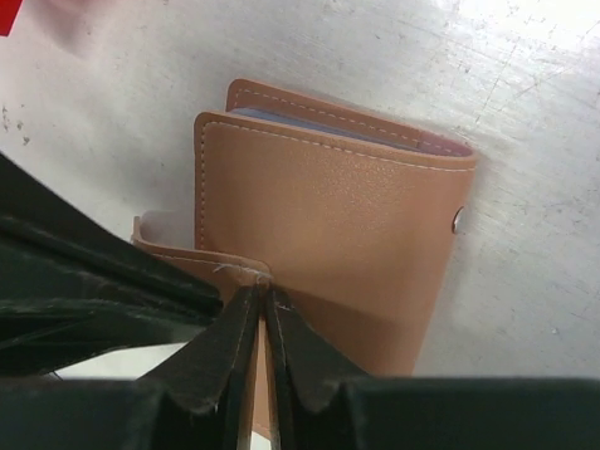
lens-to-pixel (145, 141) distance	7.1 in
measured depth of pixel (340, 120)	5.6 in
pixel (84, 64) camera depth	7.3 in
